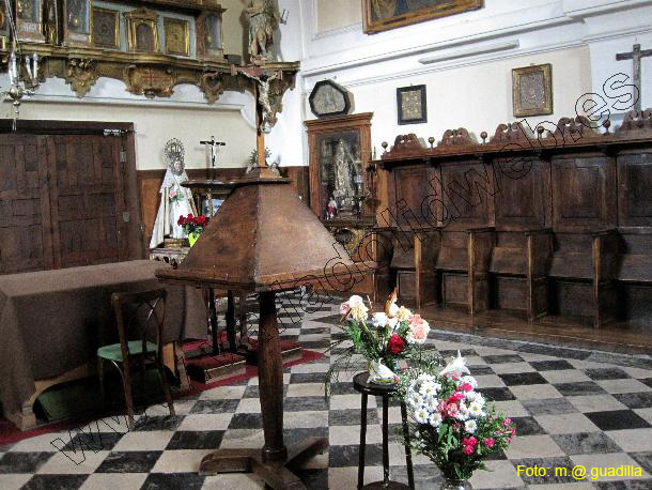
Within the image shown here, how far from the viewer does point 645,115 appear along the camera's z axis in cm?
627

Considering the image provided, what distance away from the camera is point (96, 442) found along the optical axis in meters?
4.32

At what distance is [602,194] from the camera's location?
263 inches

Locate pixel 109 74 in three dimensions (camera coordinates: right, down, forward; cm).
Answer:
(-257, -202, 829)

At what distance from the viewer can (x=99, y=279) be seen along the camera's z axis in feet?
15.9

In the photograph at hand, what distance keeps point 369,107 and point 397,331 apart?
6.22 m

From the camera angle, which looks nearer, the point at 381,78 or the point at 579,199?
the point at 579,199

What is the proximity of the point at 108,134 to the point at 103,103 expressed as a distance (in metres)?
0.37

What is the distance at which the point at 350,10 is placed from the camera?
9102mm

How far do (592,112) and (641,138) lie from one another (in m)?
0.69

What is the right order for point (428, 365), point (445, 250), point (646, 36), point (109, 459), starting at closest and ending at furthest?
1. point (428, 365)
2. point (109, 459)
3. point (646, 36)
4. point (445, 250)

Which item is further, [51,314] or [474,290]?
[474,290]

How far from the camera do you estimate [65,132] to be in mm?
8062

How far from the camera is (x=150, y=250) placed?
881cm

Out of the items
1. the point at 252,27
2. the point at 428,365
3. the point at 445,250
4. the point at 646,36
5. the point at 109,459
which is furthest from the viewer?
the point at 252,27

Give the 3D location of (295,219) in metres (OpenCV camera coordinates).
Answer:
(-0.15, -0.12, 3.33)

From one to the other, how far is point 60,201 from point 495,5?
17.5 ft

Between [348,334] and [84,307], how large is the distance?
2.31 metres

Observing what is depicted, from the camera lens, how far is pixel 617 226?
21.6 feet

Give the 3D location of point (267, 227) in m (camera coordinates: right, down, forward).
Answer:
(-0.27, -0.08, 3.19)

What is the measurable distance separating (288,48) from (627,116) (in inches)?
195

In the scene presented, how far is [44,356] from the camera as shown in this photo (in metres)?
4.50

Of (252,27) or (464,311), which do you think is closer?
(464,311)
